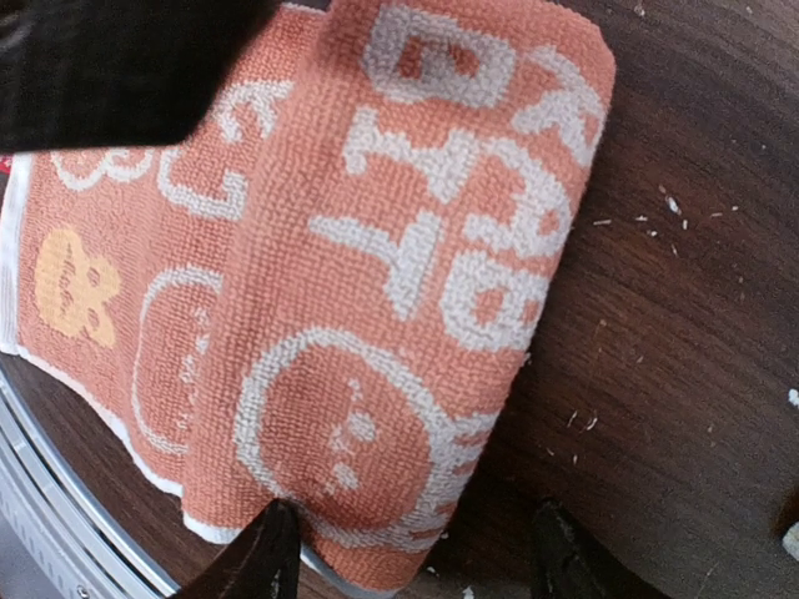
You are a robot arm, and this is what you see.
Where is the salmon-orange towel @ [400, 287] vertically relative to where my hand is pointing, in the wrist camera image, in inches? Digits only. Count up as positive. +2.3
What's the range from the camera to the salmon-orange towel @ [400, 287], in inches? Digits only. 2.8
